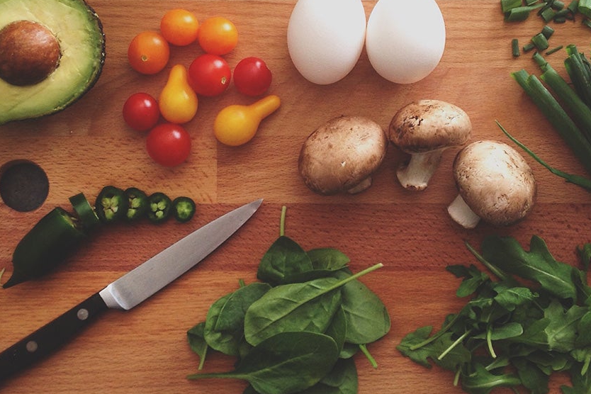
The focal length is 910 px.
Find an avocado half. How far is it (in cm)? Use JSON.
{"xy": [21, 54], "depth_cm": 45.1}
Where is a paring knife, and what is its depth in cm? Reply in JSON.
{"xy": [108, 299], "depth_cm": 49.9}
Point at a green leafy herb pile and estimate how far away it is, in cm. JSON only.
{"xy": [523, 328], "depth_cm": 49.0}
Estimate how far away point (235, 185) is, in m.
0.509
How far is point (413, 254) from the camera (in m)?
0.508
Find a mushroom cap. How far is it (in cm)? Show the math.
Pixel: (341, 154)
Opposite edges: (302, 179), (381, 127)
Span in the image = sqrt((381 - 302)^2 + (179 - 127)^2) = 95 px
Real span: about 5.0 cm
Distance = focal length * real span / span in the image = 910 * 5.0 / 95 = 47.9 cm
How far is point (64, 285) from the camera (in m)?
0.508
